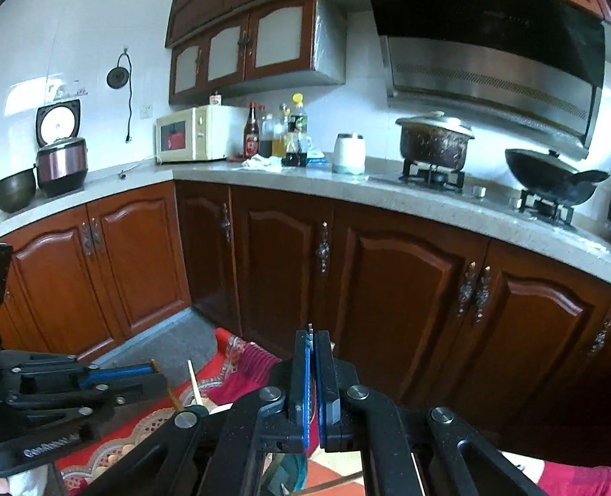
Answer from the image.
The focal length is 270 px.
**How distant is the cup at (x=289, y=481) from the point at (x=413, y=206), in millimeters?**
Approximately 555 millimeters.

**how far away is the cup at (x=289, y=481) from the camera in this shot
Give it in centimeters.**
I'd say 18.4 centimeters.

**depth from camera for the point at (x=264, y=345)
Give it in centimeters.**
Estimated at 107.6 centimeters.

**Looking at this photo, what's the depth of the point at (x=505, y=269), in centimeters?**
Approximately 48.7 centimeters.

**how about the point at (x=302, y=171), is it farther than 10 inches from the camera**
Yes

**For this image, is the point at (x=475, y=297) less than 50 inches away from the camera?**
Yes

